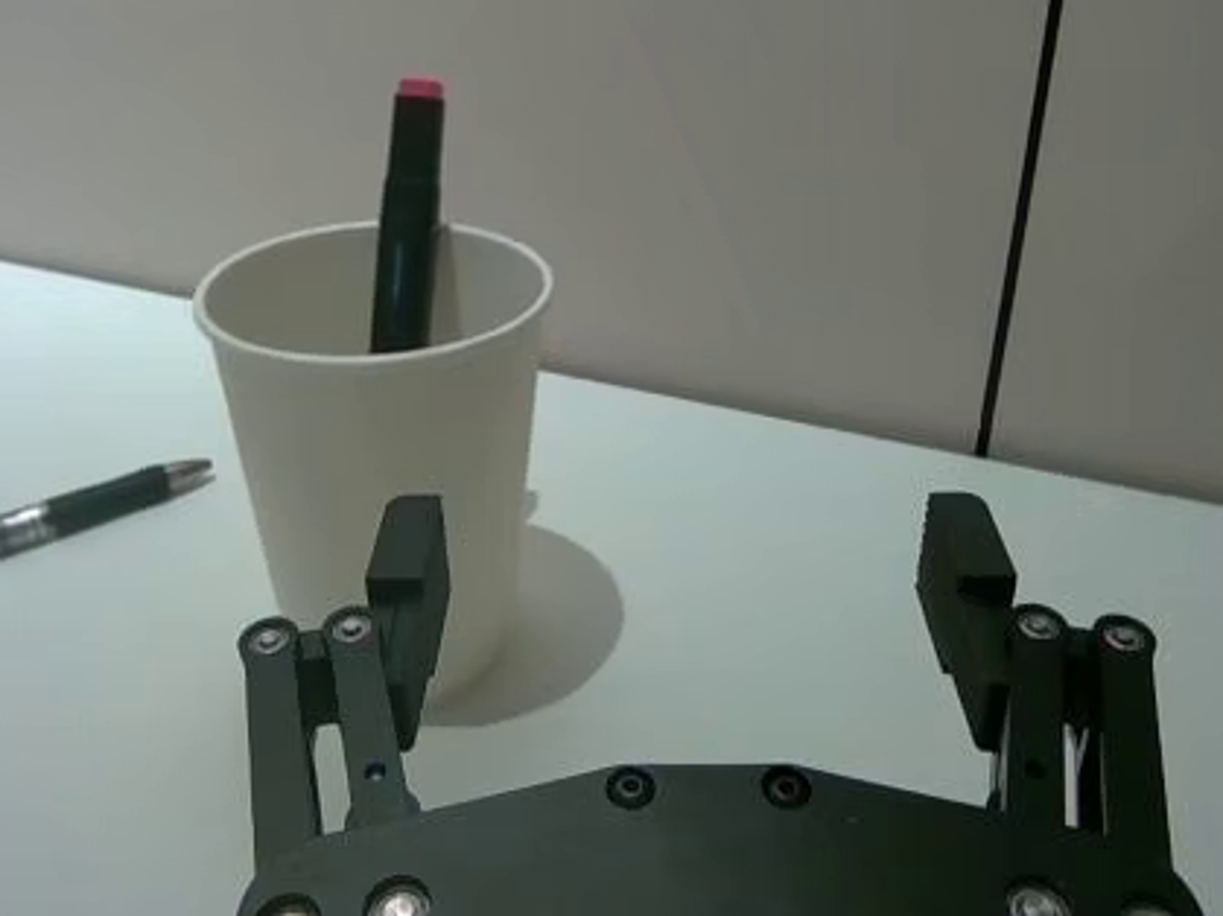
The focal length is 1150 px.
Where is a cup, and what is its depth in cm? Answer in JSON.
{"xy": [345, 427], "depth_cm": 25.3}
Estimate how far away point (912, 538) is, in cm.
38.3
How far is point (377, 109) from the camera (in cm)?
47.5
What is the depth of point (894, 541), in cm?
38.1
